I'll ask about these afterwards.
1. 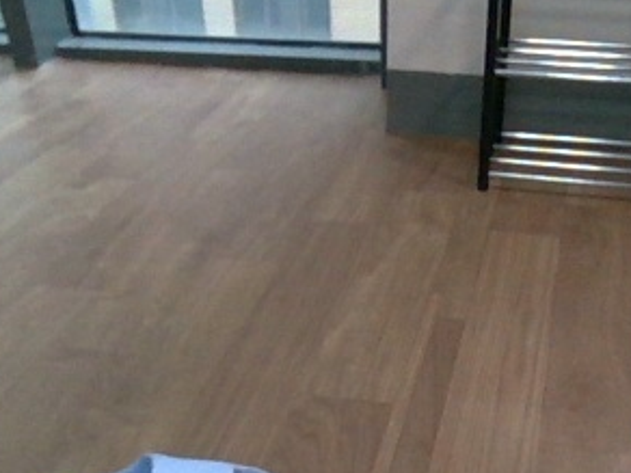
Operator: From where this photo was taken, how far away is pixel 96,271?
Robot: 121.9 centimeters
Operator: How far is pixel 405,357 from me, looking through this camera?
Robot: 99.4 centimeters
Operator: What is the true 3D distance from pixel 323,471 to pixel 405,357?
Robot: 21.4 centimeters
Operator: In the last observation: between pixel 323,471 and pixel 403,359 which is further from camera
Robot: pixel 403,359
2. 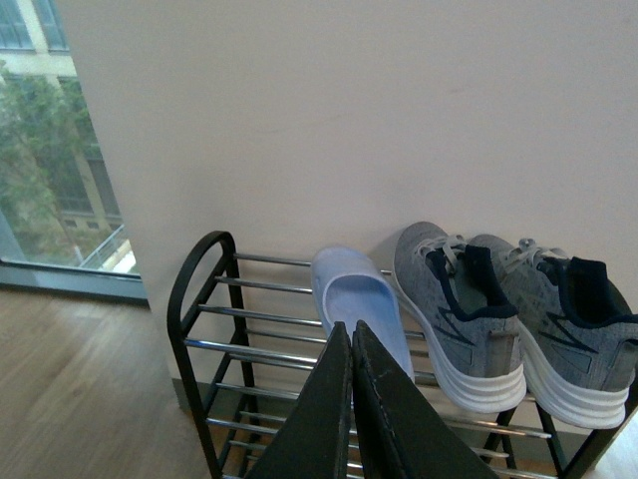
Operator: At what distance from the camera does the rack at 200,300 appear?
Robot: 48.8 centimeters
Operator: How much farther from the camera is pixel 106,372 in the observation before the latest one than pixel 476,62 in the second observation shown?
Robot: 58.7 centimeters
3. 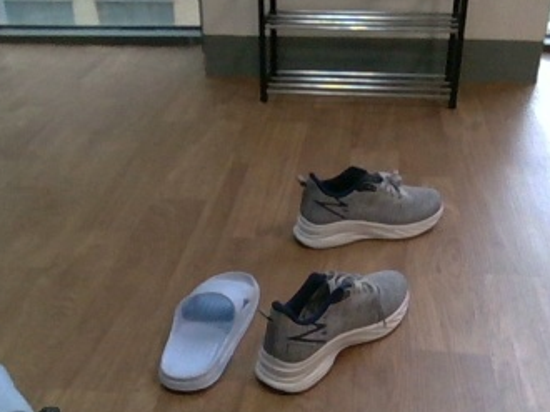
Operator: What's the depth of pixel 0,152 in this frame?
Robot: 156.1 centimeters
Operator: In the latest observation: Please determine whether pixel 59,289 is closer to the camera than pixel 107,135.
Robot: yes
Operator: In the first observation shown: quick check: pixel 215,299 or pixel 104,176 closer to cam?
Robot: pixel 215,299
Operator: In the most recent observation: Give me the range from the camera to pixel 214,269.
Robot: 108.7 centimeters
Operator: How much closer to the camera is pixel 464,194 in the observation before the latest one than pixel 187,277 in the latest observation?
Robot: 58.0 centimeters
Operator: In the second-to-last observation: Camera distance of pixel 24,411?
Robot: 96.0 centimeters
